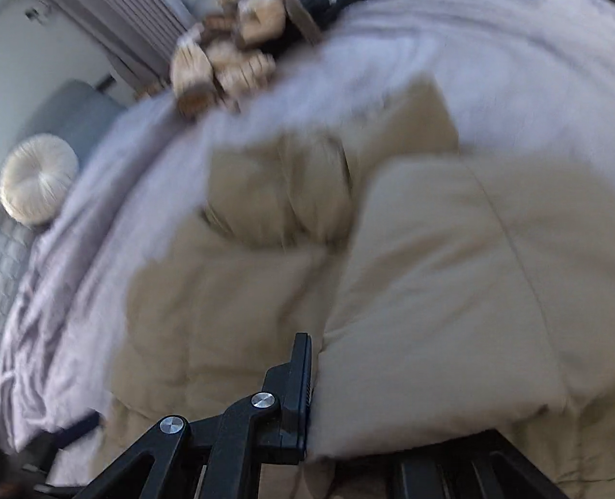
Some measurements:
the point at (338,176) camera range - 8.6 inches
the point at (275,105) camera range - 17.9 inches
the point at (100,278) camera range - 20.0 inches
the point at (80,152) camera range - 38.6 inches
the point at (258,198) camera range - 9.9 inches
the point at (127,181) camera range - 22.8 inches
